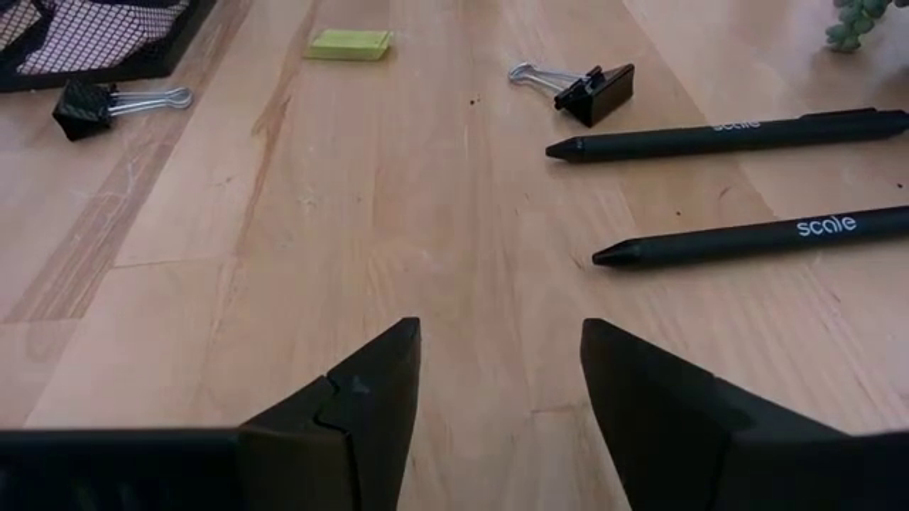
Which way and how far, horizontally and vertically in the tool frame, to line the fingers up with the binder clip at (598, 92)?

Right: 4.8 cm, up: 5.3 cm

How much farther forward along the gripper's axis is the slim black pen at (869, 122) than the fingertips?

8.8 cm

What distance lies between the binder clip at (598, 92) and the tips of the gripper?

12.8 cm

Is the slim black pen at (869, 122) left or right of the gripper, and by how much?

Right: 14.9 cm

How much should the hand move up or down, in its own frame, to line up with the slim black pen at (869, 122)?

Up: 4.3 cm

